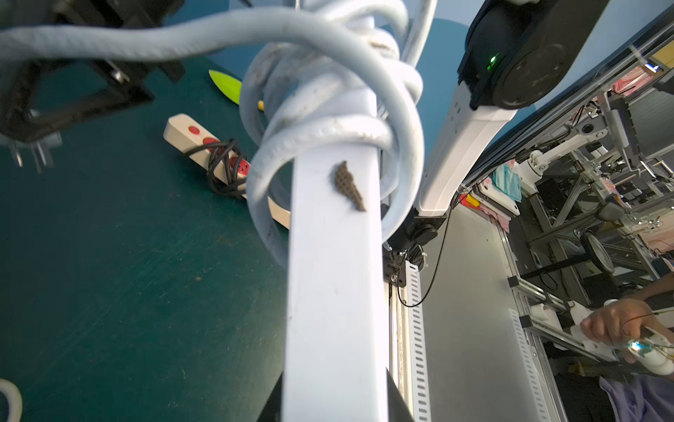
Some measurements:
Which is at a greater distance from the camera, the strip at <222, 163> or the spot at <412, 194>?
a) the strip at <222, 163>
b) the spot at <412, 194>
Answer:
a
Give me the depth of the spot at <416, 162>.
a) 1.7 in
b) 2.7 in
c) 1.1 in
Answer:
b
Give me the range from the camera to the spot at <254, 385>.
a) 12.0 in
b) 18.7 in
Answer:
a
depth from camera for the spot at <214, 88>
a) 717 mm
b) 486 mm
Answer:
b
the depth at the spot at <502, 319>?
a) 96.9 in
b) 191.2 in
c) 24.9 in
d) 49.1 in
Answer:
c
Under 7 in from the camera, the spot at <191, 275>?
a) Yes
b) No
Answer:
b
